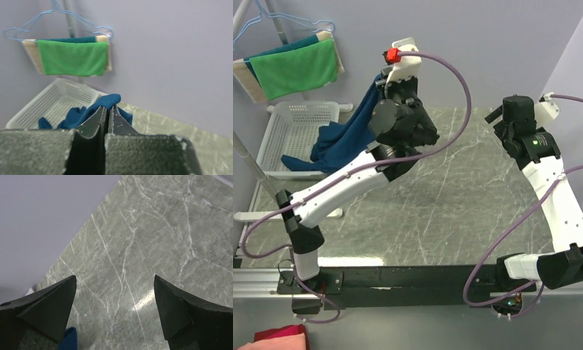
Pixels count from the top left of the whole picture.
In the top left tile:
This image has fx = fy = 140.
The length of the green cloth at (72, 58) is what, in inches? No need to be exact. The longest visible dimension of the green cloth at (72, 58) is 11 in.
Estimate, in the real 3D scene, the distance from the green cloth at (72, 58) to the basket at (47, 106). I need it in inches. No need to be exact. Measured in 3D, the distance from the green cloth at (72, 58) to the basket at (47, 106) is 12 in.
